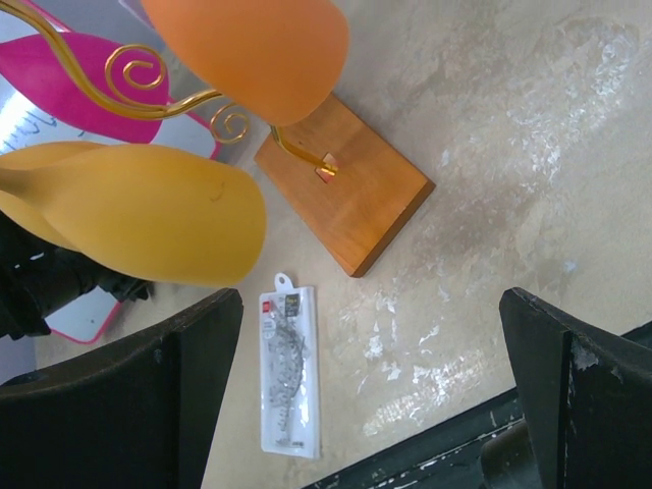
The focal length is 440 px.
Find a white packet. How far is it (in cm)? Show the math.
Location: (286, 306)
Endpoints: (288, 277), (290, 455)
Size in pixels = √((290 − 288)² + (455 − 277)²) = 178 px
Actual size ≈ 19.1 cm
Depth = focal length × actual size ÷ size in pixels = 440 × 19.1 ÷ 178 = 47.2 cm
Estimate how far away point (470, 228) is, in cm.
39.3
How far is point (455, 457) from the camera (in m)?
0.372
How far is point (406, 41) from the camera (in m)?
0.458
